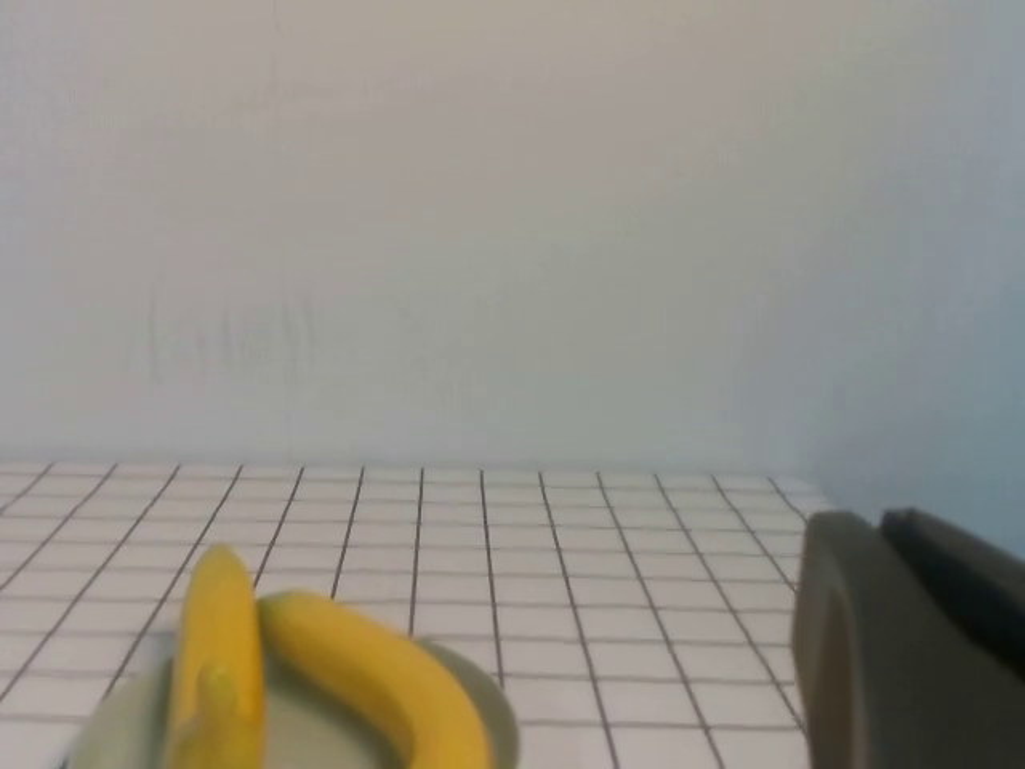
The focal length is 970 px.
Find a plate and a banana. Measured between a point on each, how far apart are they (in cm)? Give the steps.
Plate: pixel (314, 732), depth ≈ 45.8 cm
Banana: pixel (369, 665), depth ≈ 45.4 cm
Gap across the image ≈ 4.1 cm
Depth gap = 45.8 − 45.4 = 0.4 cm
Total distance = √(gap across the image² + depth gap²) = √(4.1² + 0.4²) = 4.1 cm
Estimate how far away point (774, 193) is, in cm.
75.2
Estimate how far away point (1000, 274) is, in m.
0.787
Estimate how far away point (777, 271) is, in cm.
77.5
